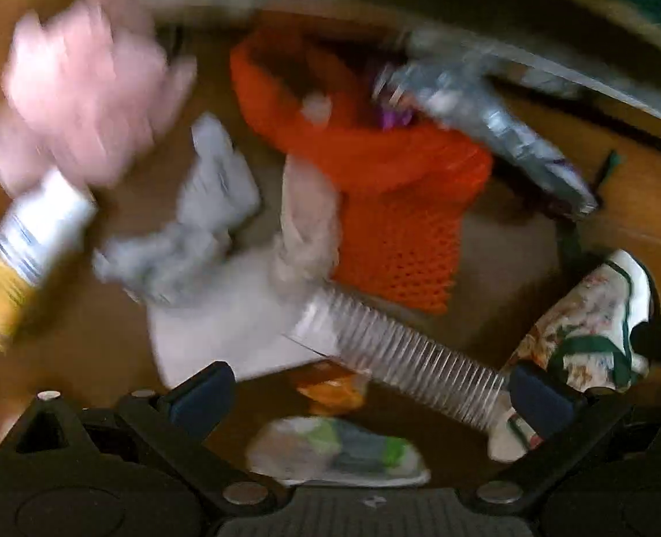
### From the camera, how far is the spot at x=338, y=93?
Around 267mm.

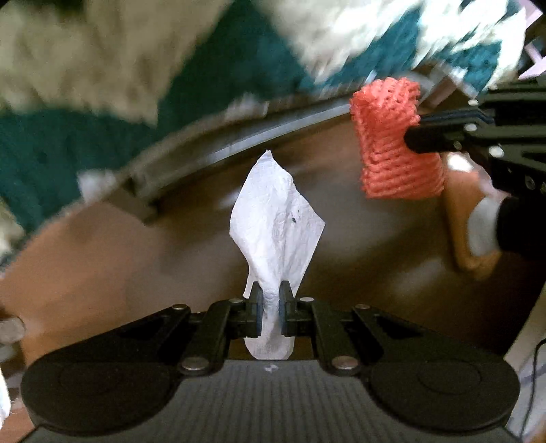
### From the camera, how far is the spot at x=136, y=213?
Around 341mm.

